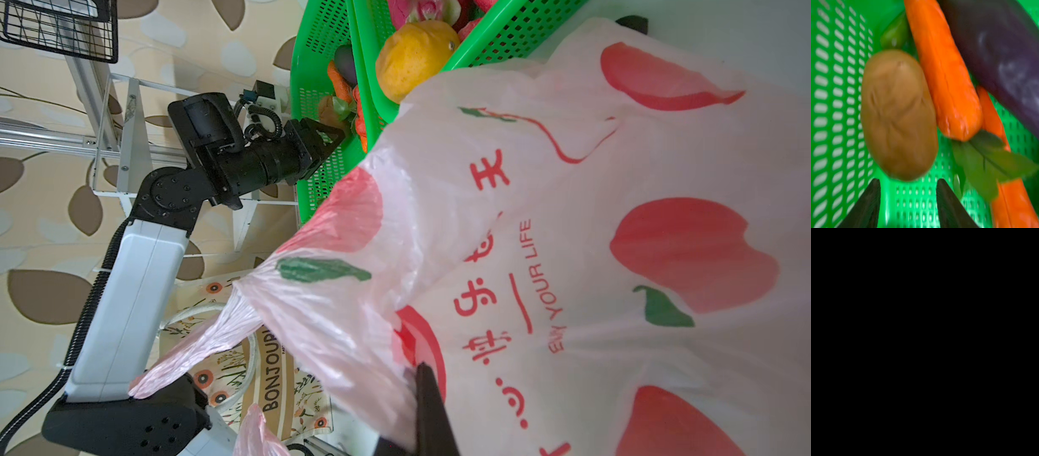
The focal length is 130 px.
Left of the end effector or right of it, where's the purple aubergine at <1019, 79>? Right.
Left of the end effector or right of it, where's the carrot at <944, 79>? Right.
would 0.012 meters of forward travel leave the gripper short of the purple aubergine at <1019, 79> Yep.
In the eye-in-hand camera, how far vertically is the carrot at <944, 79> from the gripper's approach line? Up by 0.068 meters.
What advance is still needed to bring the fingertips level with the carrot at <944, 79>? 0.030 meters.
